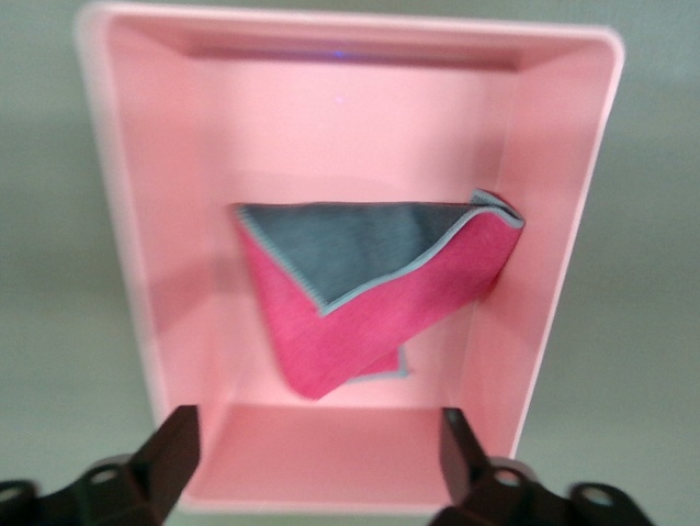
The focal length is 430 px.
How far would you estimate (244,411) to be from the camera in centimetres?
39.2

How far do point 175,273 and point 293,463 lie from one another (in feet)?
0.60

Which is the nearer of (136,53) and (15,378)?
(136,53)

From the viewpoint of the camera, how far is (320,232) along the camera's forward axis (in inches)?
12.35

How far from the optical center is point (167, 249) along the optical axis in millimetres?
265

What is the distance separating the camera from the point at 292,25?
19.6cm

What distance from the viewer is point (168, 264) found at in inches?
10.55

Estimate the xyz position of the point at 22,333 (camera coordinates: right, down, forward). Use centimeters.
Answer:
(-28.2, 6.0, 36.3)

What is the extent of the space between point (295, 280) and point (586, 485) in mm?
251

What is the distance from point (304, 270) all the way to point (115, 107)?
0.17 m

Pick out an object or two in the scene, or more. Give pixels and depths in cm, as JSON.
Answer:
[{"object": "cloth", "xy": [372, 297], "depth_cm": 33.5}]

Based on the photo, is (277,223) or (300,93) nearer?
(300,93)

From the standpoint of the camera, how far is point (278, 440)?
1.196ft

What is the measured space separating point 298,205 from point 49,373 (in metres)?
0.28

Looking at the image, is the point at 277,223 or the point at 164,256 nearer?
the point at 164,256

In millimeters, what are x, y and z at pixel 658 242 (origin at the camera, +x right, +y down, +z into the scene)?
(248, -17, 336)

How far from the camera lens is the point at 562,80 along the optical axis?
0.780 ft

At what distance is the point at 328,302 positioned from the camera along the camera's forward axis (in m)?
0.34
